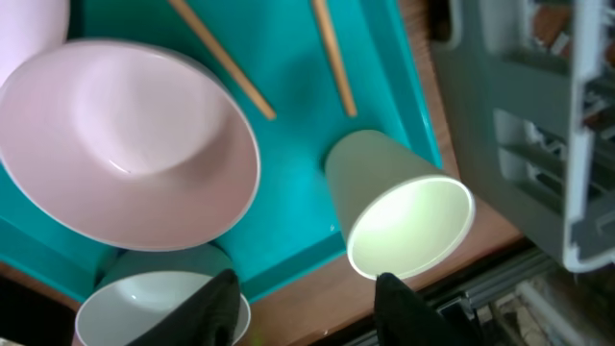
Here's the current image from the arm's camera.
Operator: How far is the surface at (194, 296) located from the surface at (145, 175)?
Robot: 146 millimetres
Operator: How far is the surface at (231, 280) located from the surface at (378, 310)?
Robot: 44 millimetres
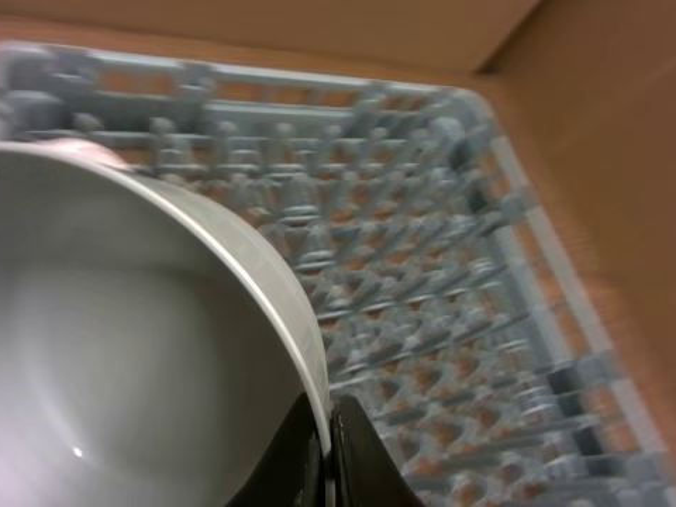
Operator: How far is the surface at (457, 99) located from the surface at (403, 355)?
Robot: 306 millimetres
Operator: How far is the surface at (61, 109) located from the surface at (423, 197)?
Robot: 384 millimetres
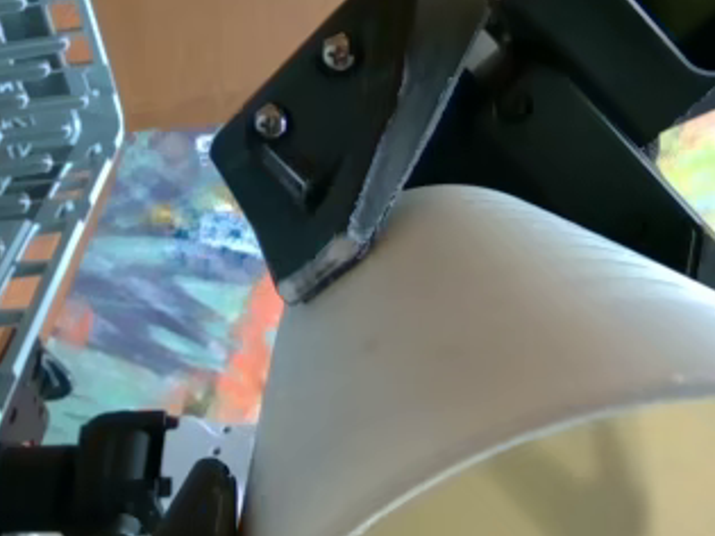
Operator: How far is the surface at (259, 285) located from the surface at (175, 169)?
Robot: 237 millimetres
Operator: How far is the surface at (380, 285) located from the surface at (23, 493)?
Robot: 487 millimetres
